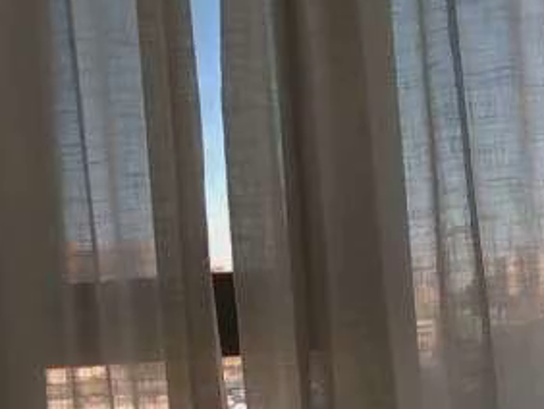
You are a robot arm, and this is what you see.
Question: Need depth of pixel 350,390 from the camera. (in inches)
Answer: approx. 41.7 in

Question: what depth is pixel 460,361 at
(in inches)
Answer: approx. 43.0 in

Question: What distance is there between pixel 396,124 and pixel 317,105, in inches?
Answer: approx. 4.8 in

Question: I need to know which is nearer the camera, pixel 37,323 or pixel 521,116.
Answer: pixel 37,323

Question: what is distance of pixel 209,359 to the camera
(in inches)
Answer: approx. 40.2 in

